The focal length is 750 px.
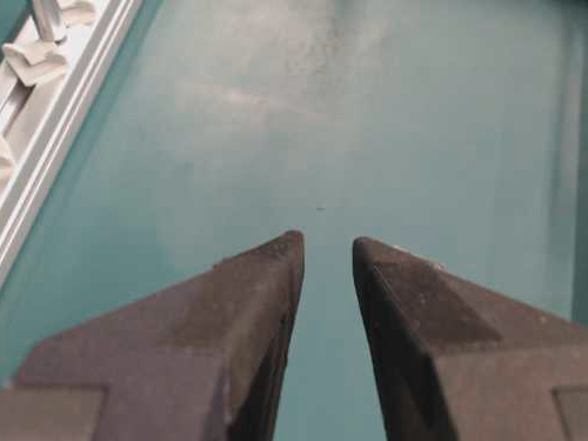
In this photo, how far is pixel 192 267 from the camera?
29.5cm

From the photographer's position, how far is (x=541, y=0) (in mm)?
381

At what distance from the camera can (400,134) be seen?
333 millimetres

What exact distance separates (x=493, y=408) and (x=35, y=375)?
4.4 centimetres

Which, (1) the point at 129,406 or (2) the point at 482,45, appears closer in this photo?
(1) the point at 129,406

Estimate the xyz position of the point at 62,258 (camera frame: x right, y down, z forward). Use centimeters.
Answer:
(-9.0, 1.5, 29.5)

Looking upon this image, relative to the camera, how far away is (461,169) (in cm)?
32.4

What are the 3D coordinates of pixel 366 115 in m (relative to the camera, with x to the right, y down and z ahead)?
(0.033, -0.047, 0.338)

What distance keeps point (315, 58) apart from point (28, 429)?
1.003 feet

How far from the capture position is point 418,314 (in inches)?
3.59

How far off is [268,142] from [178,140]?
0.129 ft

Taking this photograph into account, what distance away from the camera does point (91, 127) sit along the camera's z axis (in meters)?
0.328

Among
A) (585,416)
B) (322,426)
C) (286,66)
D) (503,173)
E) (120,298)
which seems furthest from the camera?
(286,66)

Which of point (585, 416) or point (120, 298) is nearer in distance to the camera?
point (585, 416)

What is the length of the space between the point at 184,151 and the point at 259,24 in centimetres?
8.3

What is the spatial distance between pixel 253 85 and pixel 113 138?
6.8cm

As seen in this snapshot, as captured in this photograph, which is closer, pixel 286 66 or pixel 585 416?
pixel 585 416

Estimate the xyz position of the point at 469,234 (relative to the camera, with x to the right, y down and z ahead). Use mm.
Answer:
(73, 6, 307)

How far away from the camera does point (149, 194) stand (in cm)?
31.1

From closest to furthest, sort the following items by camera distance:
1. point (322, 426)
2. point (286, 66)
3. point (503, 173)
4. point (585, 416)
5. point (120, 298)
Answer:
point (585, 416), point (322, 426), point (120, 298), point (503, 173), point (286, 66)

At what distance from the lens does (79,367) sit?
0.075 meters

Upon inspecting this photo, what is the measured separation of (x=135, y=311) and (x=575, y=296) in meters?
0.243

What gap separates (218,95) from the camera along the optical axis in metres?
0.340
